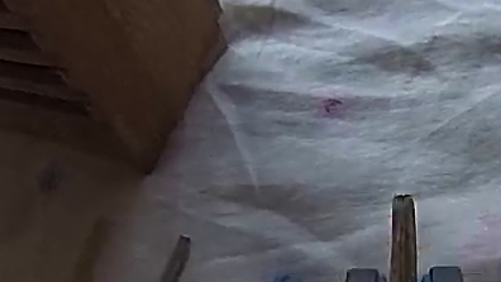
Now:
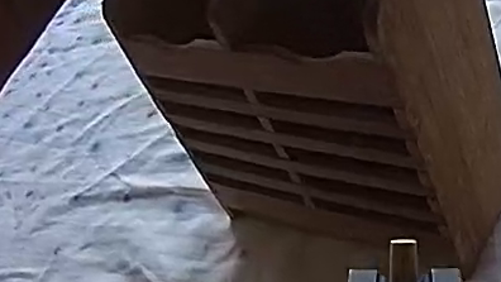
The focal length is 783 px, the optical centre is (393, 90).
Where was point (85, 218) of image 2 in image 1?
out of view
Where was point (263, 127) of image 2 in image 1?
out of view
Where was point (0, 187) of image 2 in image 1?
out of view
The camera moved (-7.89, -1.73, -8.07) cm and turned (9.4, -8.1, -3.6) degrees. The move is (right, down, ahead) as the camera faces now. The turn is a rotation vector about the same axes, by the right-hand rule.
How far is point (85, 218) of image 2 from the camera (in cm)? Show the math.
Match in image 1: out of view, so can't triangulate
Estimated depth ≈ 43.0 cm
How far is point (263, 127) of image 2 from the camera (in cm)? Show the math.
Match in image 1: out of view, so can't triangulate
Estimated depth ≈ 32.2 cm
